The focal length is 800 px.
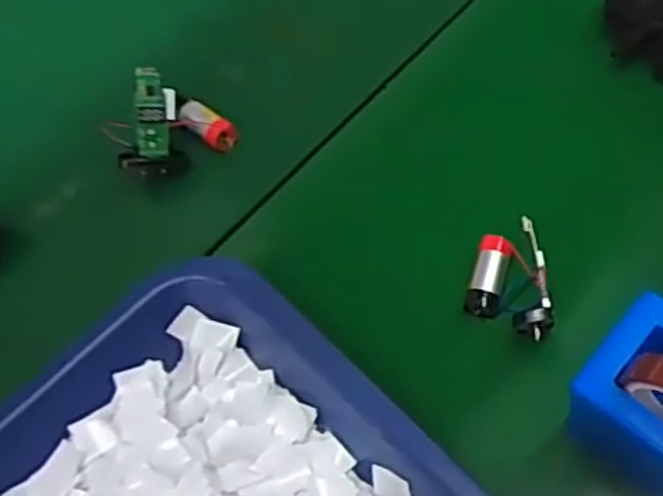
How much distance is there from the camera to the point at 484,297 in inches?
14.22

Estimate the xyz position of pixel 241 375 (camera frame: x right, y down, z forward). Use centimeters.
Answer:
(-3.7, 5.7, 37.6)

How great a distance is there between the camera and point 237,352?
385mm

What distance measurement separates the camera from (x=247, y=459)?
355 mm

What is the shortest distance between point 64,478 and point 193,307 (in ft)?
0.291

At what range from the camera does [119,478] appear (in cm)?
36.8

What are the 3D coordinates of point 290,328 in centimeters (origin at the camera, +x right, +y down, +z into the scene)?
(-1.5, 3.5, 35.4)

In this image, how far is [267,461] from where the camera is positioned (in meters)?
0.354

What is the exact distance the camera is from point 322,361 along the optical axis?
1.140ft

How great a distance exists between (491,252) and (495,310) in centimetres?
2.7

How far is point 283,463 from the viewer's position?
13.88 inches

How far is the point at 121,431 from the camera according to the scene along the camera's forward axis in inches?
14.86

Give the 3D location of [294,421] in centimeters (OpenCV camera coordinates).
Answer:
(-1.3, 7.6, 36.0)

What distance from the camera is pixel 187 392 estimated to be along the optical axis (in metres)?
0.381

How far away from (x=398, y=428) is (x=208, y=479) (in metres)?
0.086
